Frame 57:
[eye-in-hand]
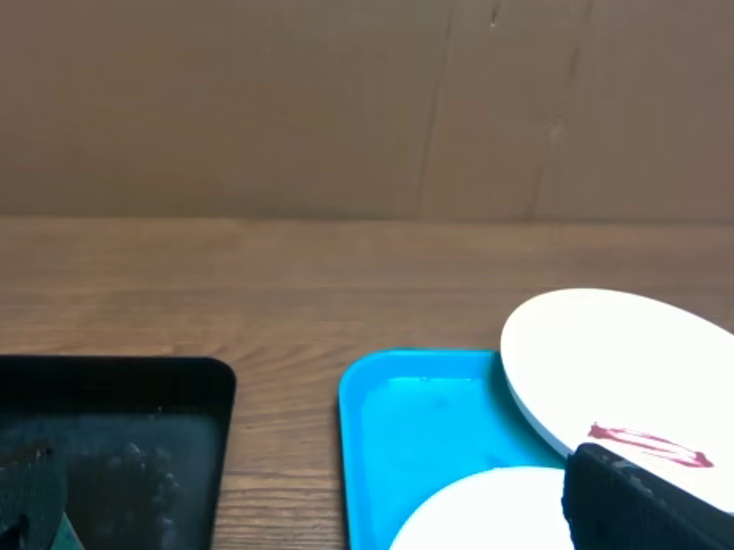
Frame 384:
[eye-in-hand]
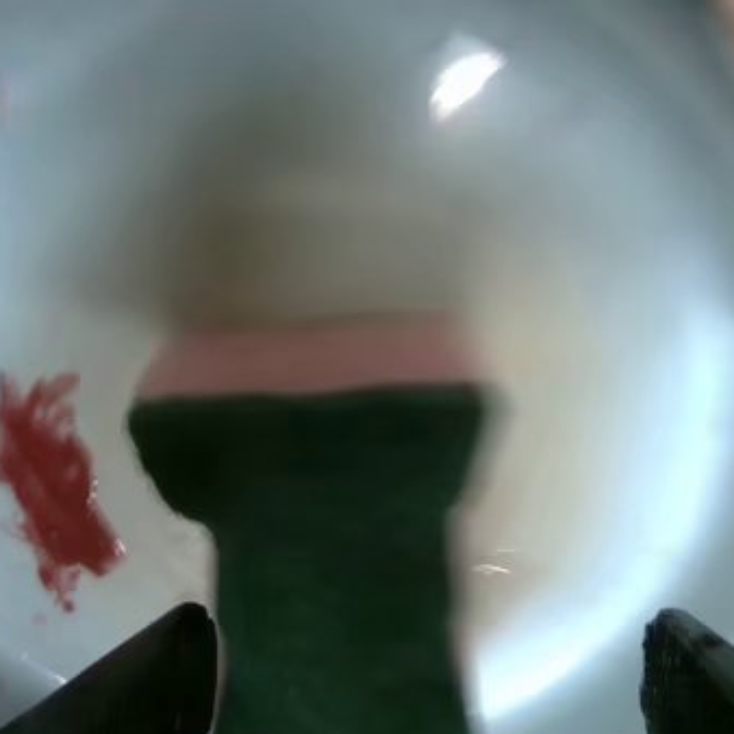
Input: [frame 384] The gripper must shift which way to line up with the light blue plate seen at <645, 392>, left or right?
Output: Right!
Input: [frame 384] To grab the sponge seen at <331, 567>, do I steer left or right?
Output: I'd say left.
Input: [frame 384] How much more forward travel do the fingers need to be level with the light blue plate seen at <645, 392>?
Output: Looks like 5 cm.
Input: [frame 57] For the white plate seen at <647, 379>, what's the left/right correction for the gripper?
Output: My estimate is 24 cm to the right.
